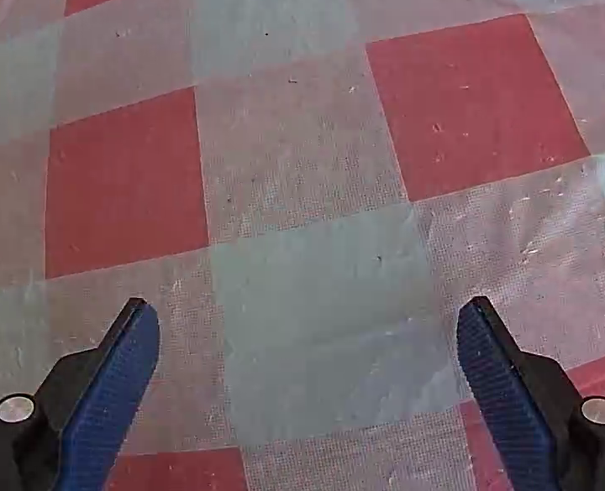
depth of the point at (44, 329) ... 0.15 meters
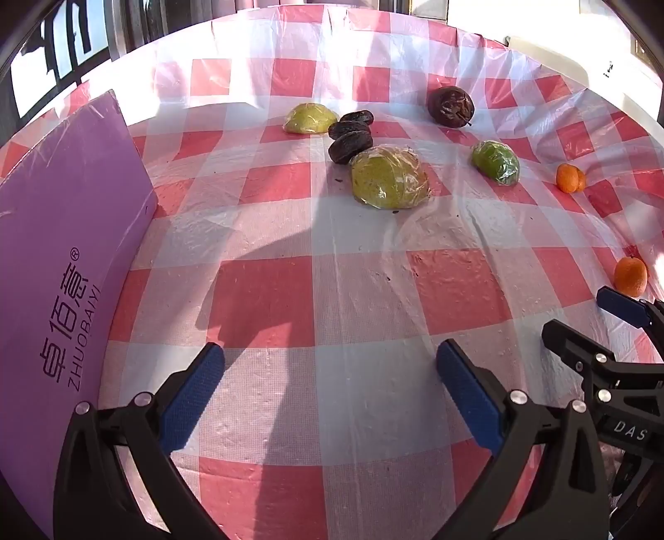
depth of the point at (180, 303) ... 0.13 meters
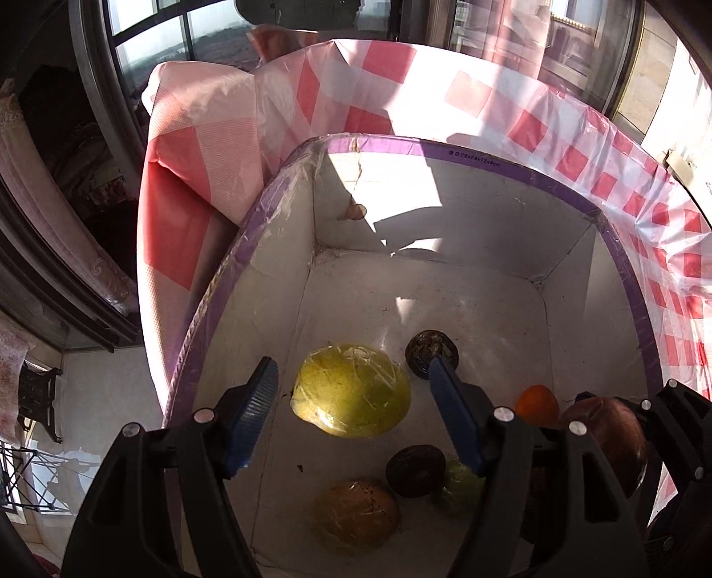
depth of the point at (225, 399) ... 0.08 meters
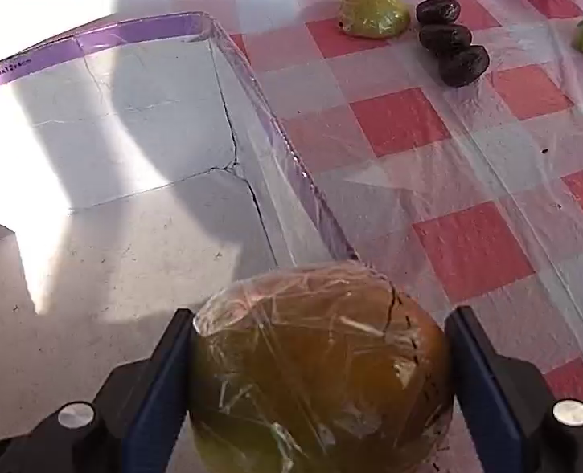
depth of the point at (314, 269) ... 0.11 meters
